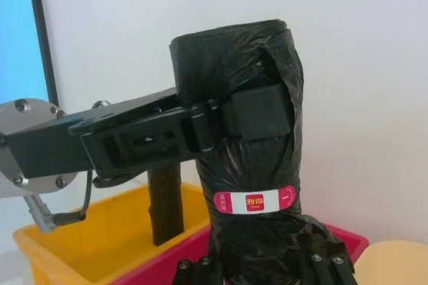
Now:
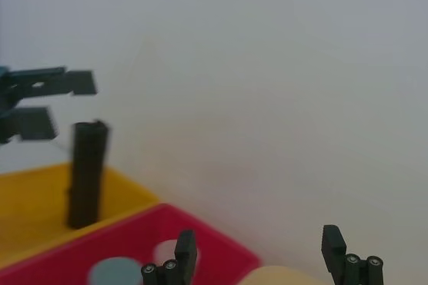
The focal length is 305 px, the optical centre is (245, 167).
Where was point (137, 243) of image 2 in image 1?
hidden
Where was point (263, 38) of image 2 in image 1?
[319, 6]
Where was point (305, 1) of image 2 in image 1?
out of view
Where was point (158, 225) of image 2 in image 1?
hidden
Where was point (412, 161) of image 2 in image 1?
out of view
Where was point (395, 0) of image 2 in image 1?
out of view
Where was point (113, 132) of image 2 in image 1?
hidden
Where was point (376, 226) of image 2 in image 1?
out of view
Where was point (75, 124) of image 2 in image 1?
hidden
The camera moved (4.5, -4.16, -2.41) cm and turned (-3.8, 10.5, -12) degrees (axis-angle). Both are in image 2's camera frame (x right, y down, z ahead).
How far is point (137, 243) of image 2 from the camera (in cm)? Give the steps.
Same point in image 1: hidden, so can't triangulate
Depth: about 44.6 cm
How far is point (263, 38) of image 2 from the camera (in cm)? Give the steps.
Same point in image 1: (319, 6)
Lens distortion: small
Without the rotation = (319, 6) rotated by (3.8, -10.5, 12) degrees = (297, -1)
Shift in y = -1 - 38 = -39 px
Pixels from centre = -1 - 167 = -168 px
Depth = (focal length * move down - pixels from centre * move ahead) / shift = (305 * (-4.16) - (-168) * (-2.41)) / (-39) = (-1268.8 - 404.88) / (-39) = -1673.68 / (-39) = 42.9 cm
